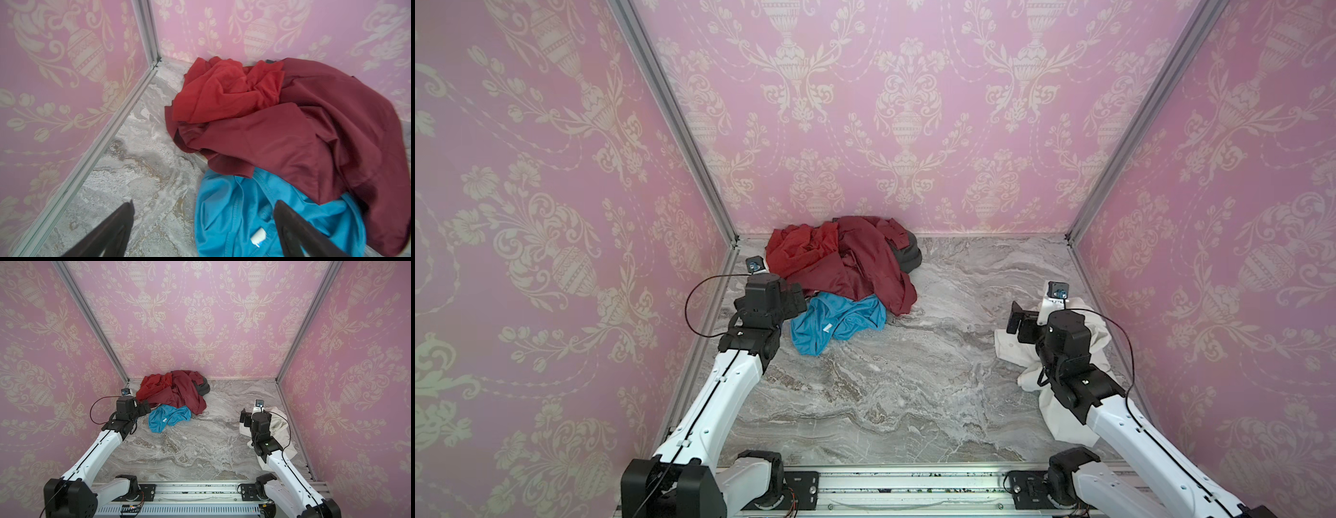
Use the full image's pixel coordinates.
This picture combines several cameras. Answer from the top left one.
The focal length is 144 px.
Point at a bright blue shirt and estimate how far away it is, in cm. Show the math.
Position in the image: (240, 214)
Opposite edges: (195, 212), (360, 212)
Span in the image = 360 − 195 = 165 px
True span ≈ 26.6 cm
Depth = focal length × true span / span in the image = 144 × 26.6 / 165 = 23.2 cm
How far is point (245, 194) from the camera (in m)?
0.252
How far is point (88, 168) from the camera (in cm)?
29.4
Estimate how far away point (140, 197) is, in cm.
27.2
